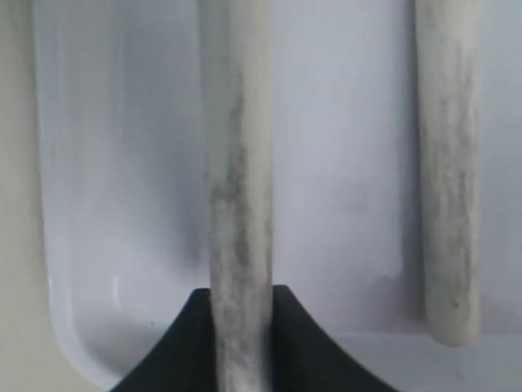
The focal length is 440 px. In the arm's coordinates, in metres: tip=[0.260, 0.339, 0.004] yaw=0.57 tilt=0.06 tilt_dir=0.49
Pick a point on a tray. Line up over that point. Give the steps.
Tray: pixel (129, 179)
Spot straight below the gripper: (240, 323)
Error right in the picture: about -0.030 m
Error up in the picture: about 0.035 m
Picture right, in the arm's axes = (cos(yaw), sin(yaw)) = (cos(0.57), sin(0.57)) = (0.842, 0.540)
Picture up, in the arm's axes = (-sin(yaw), cos(yaw)) = (-0.540, 0.842)
Move = error right * picture right + error up * picture up = -0.030 * (0.842, 0.540) + 0.035 * (-0.540, 0.842) = (-0.044, 0.013) m
Goal = tip + move = (0.260, 0.339) + (-0.044, 0.013) = (0.216, 0.352) m
Distance to move = sqrt((-0.044)^2 + 0.013^2) = 0.046 m
Already lined up (within 0.02 m)? 0.046 >= 0.02, so no
